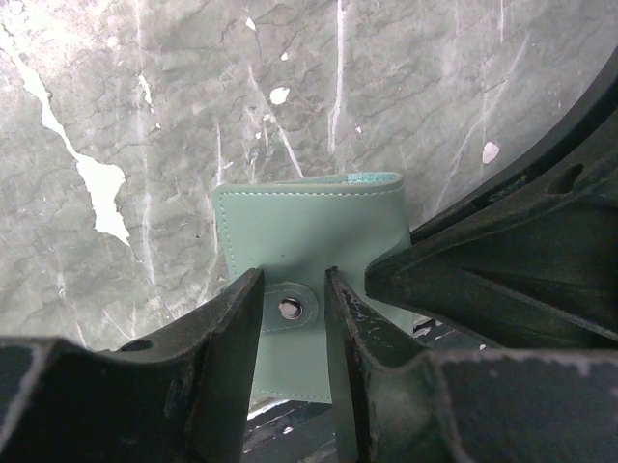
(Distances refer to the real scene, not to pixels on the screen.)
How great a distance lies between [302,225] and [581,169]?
8.5 centimetres

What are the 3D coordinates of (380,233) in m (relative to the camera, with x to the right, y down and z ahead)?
(0.026, 0.000, 0.137)

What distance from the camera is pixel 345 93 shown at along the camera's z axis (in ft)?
0.533

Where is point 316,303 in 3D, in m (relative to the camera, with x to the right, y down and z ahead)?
(0.003, 0.028, 0.152)

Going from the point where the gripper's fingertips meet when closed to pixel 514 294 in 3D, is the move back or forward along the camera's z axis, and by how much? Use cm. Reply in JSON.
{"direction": "back", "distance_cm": 3.6}

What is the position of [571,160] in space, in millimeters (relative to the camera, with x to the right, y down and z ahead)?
(67, -19, 95)

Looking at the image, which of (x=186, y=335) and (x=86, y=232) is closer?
(x=186, y=335)

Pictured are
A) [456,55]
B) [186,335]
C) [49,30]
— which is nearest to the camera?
[186,335]

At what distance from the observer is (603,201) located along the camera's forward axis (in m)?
0.087

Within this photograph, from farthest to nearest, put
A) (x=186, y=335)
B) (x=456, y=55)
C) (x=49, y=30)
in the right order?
(x=456, y=55) > (x=49, y=30) > (x=186, y=335)

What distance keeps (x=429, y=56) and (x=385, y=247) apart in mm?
91

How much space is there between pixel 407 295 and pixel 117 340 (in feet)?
0.421

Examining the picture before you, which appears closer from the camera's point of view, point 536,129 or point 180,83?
point 180,83

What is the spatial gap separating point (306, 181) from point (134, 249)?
0.263 feet

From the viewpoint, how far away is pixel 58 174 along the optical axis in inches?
5.78

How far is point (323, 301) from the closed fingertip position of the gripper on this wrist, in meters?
0.011

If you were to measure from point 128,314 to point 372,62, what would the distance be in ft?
0.504

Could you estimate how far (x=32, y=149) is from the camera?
0.143 meters

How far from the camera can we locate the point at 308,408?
0.655ft

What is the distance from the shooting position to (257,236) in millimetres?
146

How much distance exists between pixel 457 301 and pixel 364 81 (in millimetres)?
99

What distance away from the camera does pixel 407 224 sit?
0.449 ft

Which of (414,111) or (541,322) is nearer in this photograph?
(541,322)

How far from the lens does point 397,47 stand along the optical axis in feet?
0.532

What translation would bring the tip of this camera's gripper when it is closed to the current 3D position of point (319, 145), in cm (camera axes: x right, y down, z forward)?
(0.4, -5.8, 1.6)

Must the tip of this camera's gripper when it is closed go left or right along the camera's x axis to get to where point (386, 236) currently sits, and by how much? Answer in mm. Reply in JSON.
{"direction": "right", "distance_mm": 27}

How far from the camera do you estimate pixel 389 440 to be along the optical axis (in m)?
0.046
